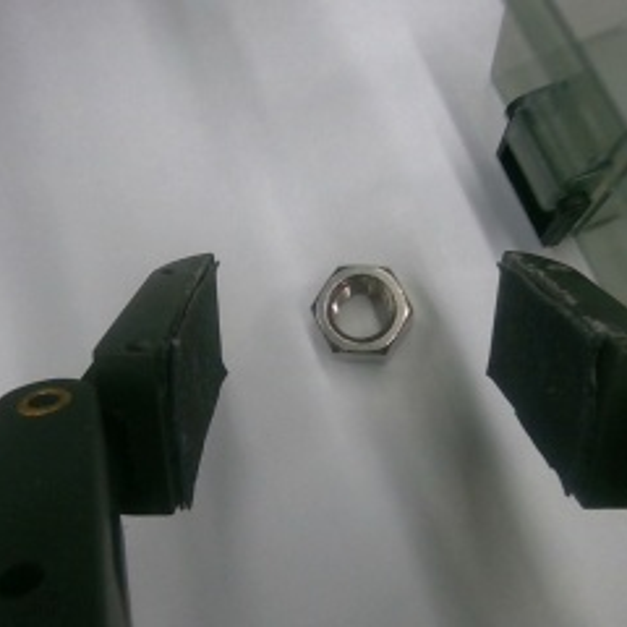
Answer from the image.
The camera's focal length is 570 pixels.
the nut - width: 2cm.
